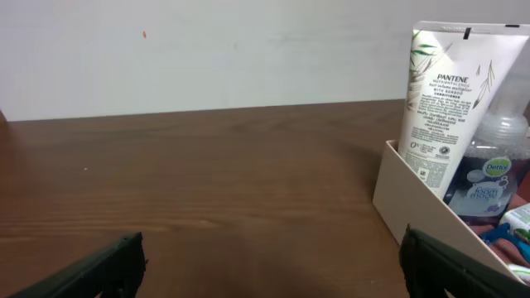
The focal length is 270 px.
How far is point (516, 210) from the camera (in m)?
0.285
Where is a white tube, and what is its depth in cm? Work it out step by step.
Position in the image: (464, 54)
Opposite edges: (409, 72), (484, 112)
Span in the image = √((484 − 409)² + (112 − 72)²) = 85 px
Real span ≈ 6.9 cm
Depth = focal length × real span ÷ span in the image = 270 × 6.9 ÷ 85 = 21.9 cm
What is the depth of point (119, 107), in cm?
59.3
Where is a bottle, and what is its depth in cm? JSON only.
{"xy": [493, 165], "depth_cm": 25.9}
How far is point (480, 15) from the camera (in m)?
0.534
